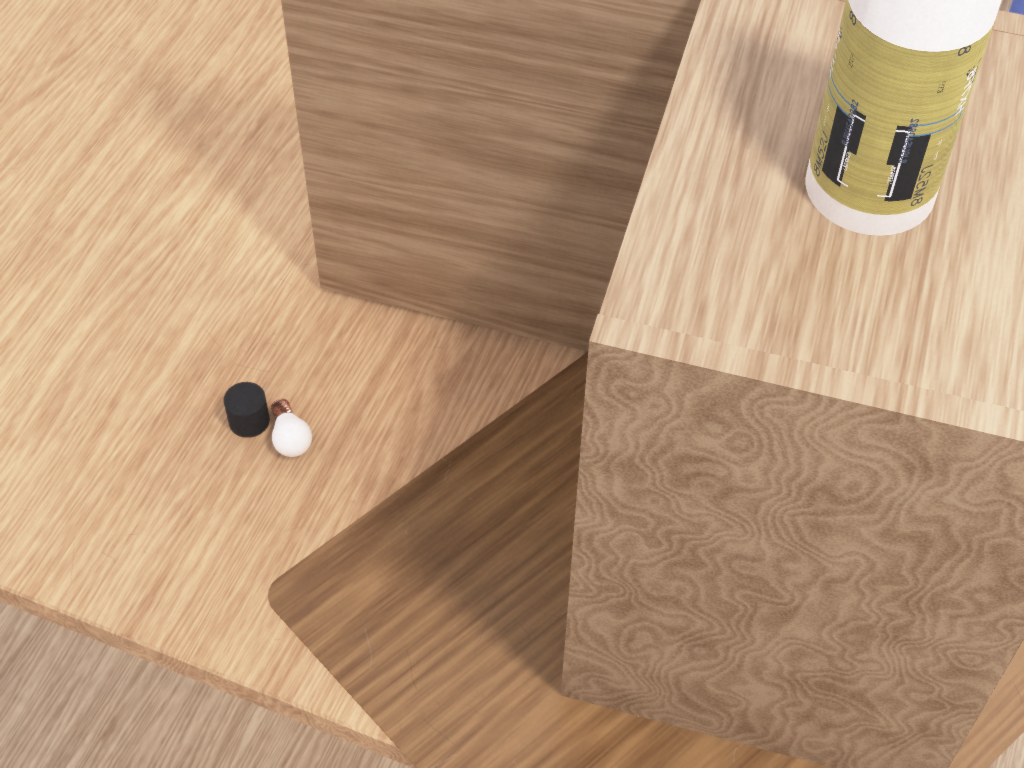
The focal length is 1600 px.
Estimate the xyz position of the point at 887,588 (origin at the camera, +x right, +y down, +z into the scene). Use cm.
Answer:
(19.7, 10.7, 84.0)

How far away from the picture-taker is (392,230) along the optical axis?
1.169 metres

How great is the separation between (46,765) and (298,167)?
3.370 feet

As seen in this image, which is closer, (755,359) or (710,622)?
(755,359)

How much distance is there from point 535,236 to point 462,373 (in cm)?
13.7

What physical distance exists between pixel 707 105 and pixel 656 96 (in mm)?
159

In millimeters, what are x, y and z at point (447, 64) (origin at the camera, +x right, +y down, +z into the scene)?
(-41, -204, 1021)

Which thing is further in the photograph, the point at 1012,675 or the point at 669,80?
the point at 1012,675

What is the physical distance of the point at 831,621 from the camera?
883 millimetres

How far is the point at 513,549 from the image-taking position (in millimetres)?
1119

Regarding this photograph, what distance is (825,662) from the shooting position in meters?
0.921

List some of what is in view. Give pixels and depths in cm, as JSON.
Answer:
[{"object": "bulb", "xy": [289, 430], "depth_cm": 114.4}]

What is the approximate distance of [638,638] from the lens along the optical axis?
0.961 meters

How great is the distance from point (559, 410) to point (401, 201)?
0.194 meters

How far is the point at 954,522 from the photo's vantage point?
0.776 m

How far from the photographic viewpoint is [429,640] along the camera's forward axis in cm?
107.7

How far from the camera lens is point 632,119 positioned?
1.013 metres

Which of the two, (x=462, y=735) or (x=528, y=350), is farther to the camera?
(x=528, y=350)
